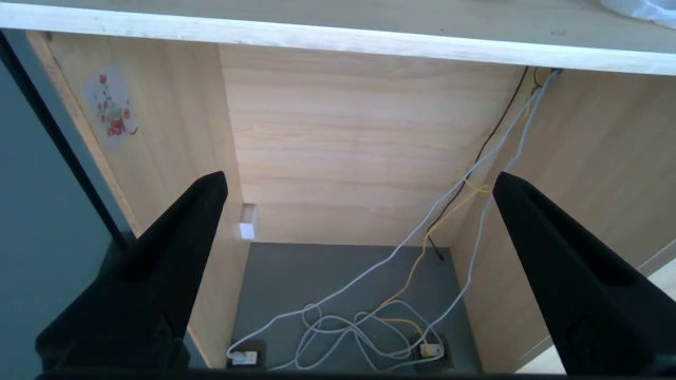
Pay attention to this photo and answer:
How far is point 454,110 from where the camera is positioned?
35.04 inches

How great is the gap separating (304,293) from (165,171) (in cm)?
73.4

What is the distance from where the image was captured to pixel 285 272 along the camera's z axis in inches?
47.00

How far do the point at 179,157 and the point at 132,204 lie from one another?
156 mm

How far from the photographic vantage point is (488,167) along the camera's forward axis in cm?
100.7

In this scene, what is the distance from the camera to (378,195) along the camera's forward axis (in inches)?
43.42

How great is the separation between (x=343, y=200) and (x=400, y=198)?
182 millimetres

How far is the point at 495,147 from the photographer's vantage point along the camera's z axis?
95.6cm

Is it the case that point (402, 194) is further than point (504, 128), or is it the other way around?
point (402, 194)

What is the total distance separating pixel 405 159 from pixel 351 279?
1.494 ft

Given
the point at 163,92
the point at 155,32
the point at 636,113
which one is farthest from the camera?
the point at 636,113

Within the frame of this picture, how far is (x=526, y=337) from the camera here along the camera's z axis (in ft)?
2.83

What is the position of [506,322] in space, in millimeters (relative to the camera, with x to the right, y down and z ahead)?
(453, 330, 942)

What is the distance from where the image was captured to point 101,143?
371 mm

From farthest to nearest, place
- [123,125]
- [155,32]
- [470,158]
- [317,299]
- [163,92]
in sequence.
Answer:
[317,299], [470,158], [163,92], [123,125], [155,32]

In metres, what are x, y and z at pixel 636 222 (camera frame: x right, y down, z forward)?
(0.506, 0.037, 0.593)

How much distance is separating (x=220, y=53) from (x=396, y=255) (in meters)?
0.86

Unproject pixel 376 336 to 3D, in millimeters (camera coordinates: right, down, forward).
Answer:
(119, 422, 1085)

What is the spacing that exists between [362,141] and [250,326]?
0.65m

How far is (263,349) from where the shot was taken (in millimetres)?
1033

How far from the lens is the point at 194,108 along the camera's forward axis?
63.3cm

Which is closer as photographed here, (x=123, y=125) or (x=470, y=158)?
(x=123, y=125)

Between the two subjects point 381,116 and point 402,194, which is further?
point 402,194
